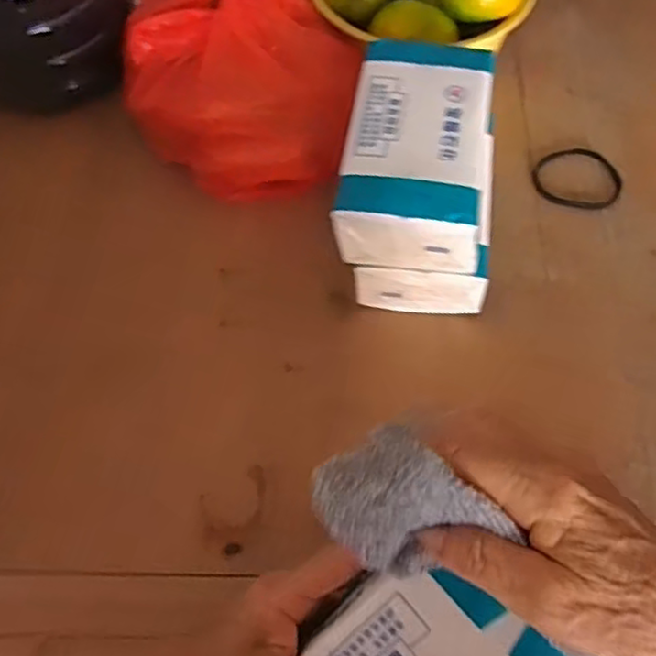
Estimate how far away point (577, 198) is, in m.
0.57
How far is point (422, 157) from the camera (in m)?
0.43
